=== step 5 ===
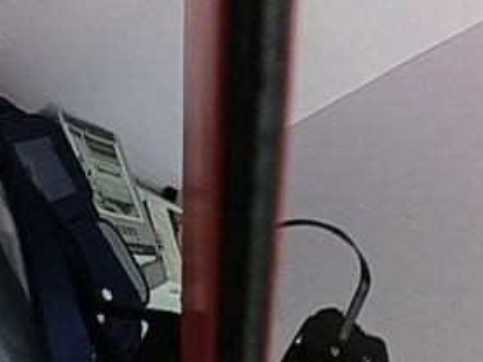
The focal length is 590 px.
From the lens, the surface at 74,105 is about 847 millimetres away.
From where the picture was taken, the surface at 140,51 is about 803 millimetres away.
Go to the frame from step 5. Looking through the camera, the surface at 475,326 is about 842 millimetres away.
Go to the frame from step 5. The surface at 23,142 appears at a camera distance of 654 millimetres.
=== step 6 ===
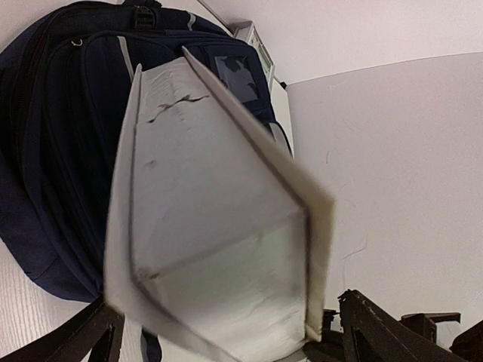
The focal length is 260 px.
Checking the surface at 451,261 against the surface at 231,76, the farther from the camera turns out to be the surface at 451,261.
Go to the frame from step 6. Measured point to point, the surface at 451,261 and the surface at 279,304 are 857 millimetres apart.
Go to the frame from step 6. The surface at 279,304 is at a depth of 91 millimetres.
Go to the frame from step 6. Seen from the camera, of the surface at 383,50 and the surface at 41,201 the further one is the surface at 383,50.
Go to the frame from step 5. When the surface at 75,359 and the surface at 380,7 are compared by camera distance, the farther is the surface at 380,7.
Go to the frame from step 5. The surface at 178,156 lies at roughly 1063 millimetres from the camera.
